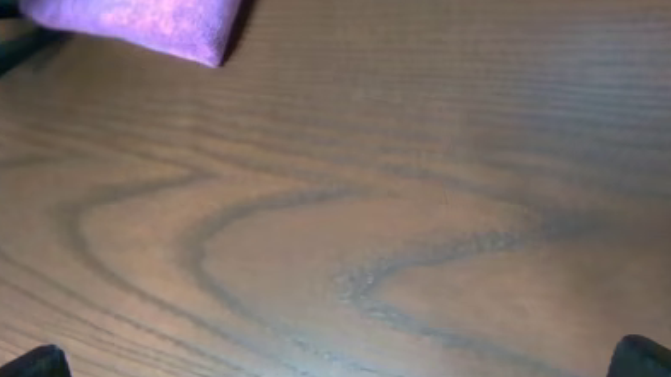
- ok so the surface at (192, 123) and the surface at (337, 307), which one is further away from the camera in this shot
Answer in a sentence.
- Looking at the surface at (192, 123) and the surface at (337, 307), the one further back is the surface at (192, 123).
- Is the surface at (468, 347) nearer the camera than the surface at (313, 246), or is it the reverse? Answer in a sentence.
- The nearer to the camera, of the surface at (468, 347) and the surface at (313, 246), is the surface at (468, 347).
- The surface at (239, 246) — depth in millimetres? Tell me briefly.
- The surface at (239, 246) is at a depth of 282 mm.
- How far is the surface at (468, 347) away from the surface at (506, 99) in millimetres? Answer in a sentence.
- Going straight from the surface at (468, 347) to the surface at (506, 99) covers 111 mm.
- How far does the surface at (506, 99) lie from the point of view of this shot in millimetres? Answer in a sentence.
- In camera coordinates, the surface at (506, 99) has a depth of 252 mm.
